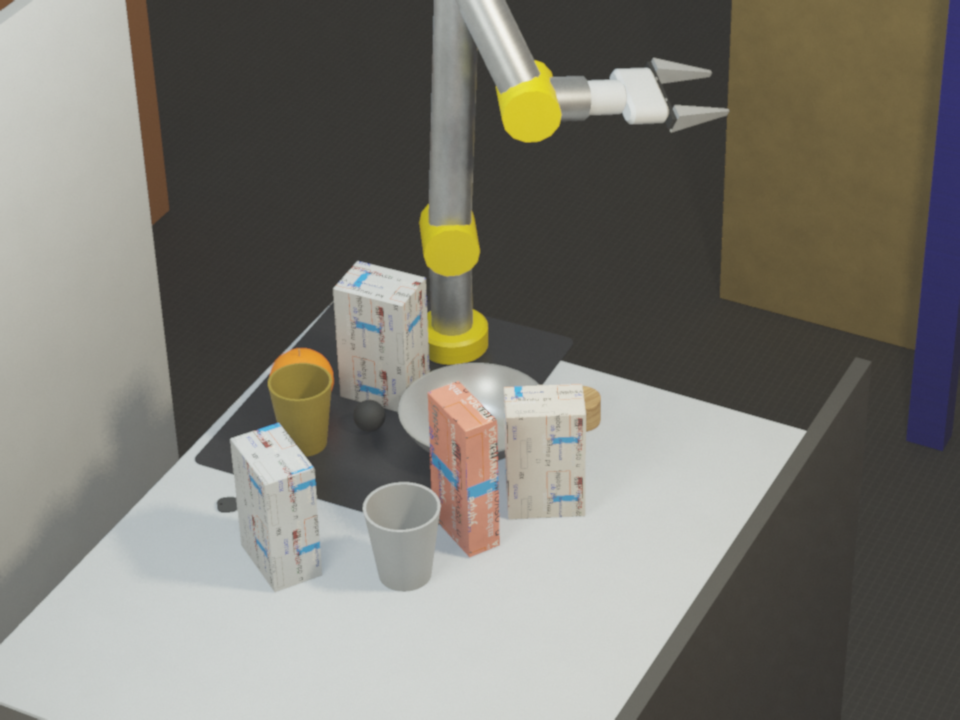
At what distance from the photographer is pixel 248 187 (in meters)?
5.050

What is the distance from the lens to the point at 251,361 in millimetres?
4578

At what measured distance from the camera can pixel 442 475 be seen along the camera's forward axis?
2.940m

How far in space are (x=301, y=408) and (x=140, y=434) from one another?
0.629 m

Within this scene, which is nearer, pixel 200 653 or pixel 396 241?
pixel 200 653

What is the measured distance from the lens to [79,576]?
294.0 cm

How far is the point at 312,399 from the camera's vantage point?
3.048m

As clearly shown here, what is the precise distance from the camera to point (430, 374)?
10.349 feet

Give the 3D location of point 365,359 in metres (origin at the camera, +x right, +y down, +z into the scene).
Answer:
(-0.142, -0.001, 3.150)

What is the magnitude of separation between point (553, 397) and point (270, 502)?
0.357m

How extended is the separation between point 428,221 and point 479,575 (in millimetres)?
492

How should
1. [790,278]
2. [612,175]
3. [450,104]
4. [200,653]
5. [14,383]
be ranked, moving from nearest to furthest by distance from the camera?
[200,653]
[450,104]
[14,383]
[790,278]
[612,175]

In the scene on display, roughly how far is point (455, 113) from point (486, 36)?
0.131 metres

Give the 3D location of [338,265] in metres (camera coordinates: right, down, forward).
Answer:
(-0.268, -0.179, 4.820)

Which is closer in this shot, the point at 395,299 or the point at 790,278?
the point at 395,299

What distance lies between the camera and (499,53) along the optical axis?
2.959m

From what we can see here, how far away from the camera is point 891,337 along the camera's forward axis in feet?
14.977
